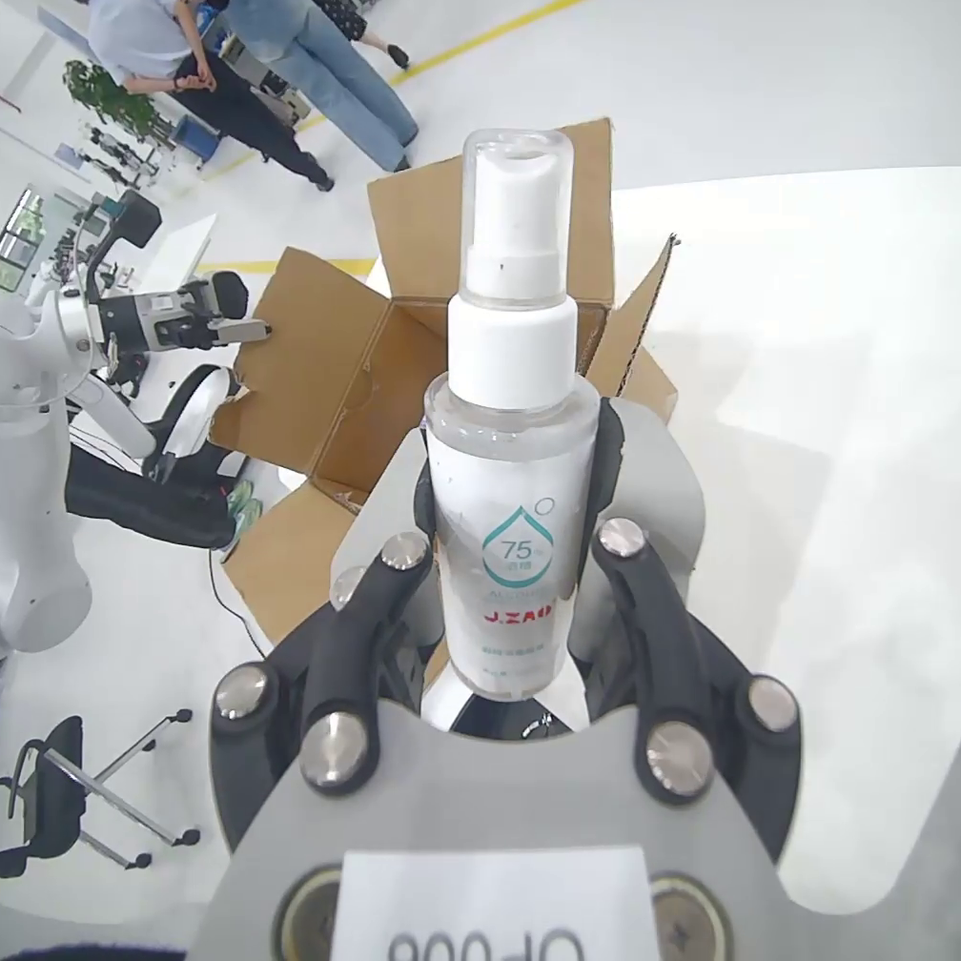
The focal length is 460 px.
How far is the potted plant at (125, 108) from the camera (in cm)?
465.6
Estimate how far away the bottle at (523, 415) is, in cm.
10.4
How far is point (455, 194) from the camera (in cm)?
39.8
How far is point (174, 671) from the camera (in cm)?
198.3
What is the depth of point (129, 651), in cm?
232.0
